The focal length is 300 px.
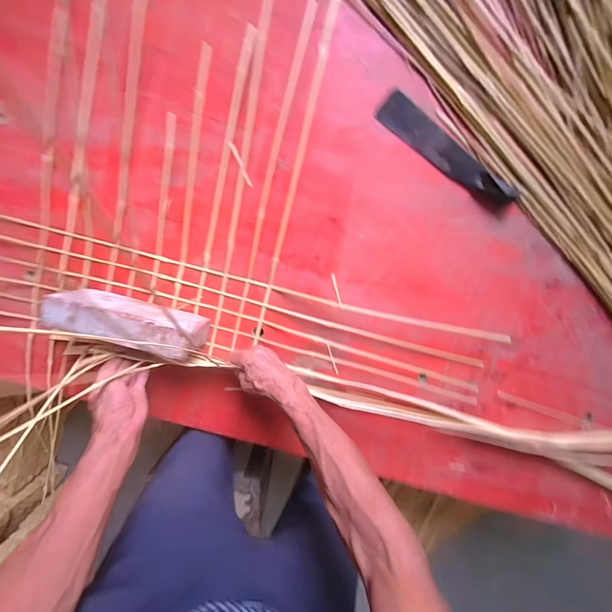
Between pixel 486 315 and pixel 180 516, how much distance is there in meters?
0.616

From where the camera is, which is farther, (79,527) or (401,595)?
(79,527)

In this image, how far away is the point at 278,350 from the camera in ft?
1.884

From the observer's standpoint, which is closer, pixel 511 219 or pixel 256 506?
pixel 511 219

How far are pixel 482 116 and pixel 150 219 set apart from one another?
597 millimetres

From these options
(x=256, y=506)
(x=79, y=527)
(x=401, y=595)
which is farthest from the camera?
(x=256, y=506)

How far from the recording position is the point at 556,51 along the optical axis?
0.480 meters

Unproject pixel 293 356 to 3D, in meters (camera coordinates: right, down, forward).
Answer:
(-0.025, 0.098, 0.574)

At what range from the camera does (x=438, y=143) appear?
49.4cm

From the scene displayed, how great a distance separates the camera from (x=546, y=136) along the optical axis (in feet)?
1.634

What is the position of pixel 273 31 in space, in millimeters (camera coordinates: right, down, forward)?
(-53, -450, 484)

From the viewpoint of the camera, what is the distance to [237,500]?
0.785 m

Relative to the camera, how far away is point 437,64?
1.594ft

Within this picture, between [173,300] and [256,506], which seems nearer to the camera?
[173,300]

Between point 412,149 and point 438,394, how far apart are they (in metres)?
0.452

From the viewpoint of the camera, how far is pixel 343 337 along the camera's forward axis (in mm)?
559

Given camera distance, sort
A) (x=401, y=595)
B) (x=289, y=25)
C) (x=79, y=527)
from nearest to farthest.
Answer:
(x=401, y=595)
(x=79, y=527)
(x=289, y=25)

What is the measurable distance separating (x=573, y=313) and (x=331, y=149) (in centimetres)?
53.2

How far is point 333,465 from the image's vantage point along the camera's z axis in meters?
0.357

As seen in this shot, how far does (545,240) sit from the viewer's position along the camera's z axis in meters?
0.526

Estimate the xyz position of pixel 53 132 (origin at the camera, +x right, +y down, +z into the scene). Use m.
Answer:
(-0.420, -0.289, 0.491)

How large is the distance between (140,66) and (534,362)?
33.05 inches

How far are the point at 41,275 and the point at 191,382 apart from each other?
1.097 ft
